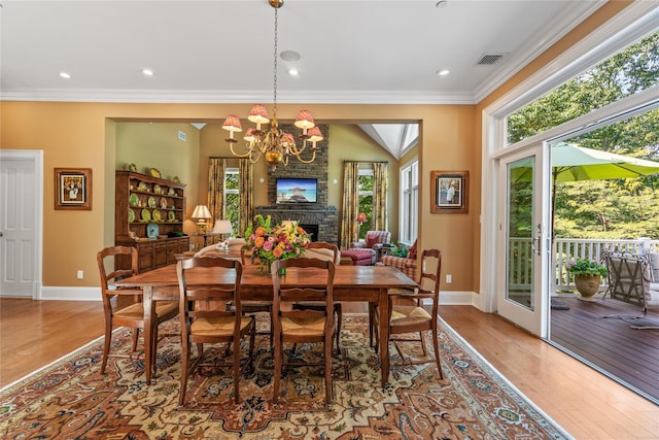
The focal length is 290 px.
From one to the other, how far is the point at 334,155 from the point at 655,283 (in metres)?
6.78

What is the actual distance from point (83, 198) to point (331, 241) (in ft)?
18.0

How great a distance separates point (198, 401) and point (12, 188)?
4856 mm

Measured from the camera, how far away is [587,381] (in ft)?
7.13

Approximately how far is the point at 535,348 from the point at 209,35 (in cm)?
441

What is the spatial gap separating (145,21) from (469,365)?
166 inches

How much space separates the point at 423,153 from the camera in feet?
13.9

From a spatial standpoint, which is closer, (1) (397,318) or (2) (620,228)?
(1) (397,318)

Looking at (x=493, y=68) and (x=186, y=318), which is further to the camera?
(x=493, y=68)

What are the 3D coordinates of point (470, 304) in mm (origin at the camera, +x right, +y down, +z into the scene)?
(2035, 1222, 4148)

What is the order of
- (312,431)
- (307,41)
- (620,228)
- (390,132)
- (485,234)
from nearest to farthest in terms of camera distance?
(312,431), (307,41), (485,234), (620,228), (390,132)

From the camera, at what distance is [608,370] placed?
7.66 ft

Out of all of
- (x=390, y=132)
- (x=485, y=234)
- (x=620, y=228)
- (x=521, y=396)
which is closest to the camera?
(x=521, y=396)

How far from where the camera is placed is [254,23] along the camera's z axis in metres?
2.67

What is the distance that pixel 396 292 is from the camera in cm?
262

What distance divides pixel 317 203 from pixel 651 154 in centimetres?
641

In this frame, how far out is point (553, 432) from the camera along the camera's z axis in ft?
5.38

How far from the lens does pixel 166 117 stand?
4242 millimetres

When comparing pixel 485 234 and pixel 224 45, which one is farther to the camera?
pixel 485 234

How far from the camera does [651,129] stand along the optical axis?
3936 mm

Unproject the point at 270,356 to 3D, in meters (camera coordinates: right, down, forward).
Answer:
(-0.53, 1.21, 2.54)

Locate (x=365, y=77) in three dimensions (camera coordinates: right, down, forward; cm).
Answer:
(46, -184, 371)

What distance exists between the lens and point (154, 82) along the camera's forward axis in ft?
12.8
